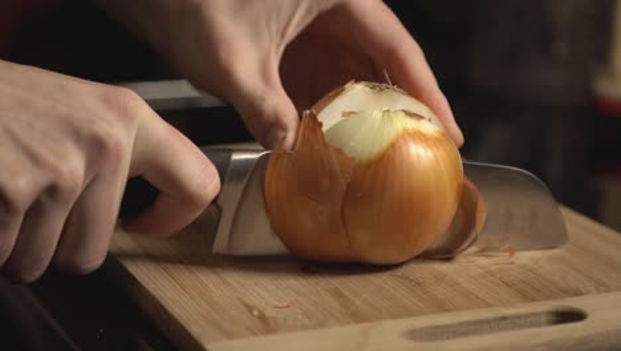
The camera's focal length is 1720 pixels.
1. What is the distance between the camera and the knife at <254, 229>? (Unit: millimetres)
793 millimetres, roughly.
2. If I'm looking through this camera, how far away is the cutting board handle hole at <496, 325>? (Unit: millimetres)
Approximately 726 millimetres.
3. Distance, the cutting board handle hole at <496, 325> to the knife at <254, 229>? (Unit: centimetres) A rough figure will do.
That's roughly 13 centimetres.
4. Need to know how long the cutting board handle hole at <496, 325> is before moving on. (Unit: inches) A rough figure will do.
About 3 inches, I think.
